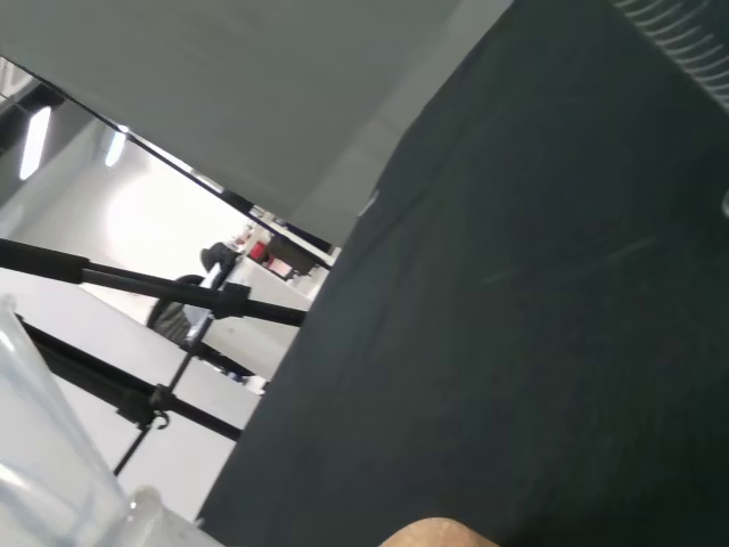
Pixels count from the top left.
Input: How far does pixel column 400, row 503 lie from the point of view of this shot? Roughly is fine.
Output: 26 cm or so.
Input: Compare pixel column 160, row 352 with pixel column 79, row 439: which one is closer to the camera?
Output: That's pixel column 79, row 439.
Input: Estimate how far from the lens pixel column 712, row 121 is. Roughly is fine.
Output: Depth: 23 cm.
